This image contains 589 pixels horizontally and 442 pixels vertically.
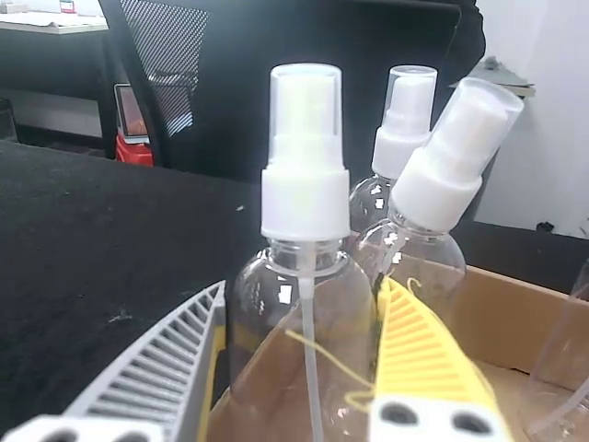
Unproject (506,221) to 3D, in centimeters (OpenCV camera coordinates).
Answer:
(86.6, 2.3, 162.7)

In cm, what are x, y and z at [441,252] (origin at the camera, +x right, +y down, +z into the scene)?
(5.0, 1.2, 13.3)

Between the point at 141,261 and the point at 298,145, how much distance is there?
220 millimetres

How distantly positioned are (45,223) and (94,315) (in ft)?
0.39

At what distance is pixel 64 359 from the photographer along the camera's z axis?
0.21 meters

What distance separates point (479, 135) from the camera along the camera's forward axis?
10.9 cm

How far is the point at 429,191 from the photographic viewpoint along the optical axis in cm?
11.9

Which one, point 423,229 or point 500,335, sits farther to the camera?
point 500,335

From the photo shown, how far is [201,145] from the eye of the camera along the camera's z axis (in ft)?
1.95

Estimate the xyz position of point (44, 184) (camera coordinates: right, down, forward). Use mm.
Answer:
(-210, -27, 371)

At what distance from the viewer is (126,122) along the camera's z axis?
1.28m

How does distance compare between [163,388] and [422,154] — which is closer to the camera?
[163,388]

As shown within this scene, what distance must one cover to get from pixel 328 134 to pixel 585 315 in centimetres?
13.2

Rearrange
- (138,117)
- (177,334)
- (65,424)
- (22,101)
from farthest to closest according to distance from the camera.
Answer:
1. (22,101)
2. (138,117)
3. (177,334)
4. (65,424)

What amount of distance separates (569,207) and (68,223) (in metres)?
1.68

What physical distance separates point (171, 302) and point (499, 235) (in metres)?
0.29

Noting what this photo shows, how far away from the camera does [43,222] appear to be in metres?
0.32

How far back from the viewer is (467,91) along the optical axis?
0.357 ft

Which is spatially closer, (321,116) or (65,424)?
(65,424)

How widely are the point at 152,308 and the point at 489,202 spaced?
64.08 inches

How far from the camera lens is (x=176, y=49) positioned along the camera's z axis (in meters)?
0.53

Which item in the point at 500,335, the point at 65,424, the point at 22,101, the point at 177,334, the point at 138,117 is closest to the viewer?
the point at 65,424

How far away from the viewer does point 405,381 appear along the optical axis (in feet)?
0.29
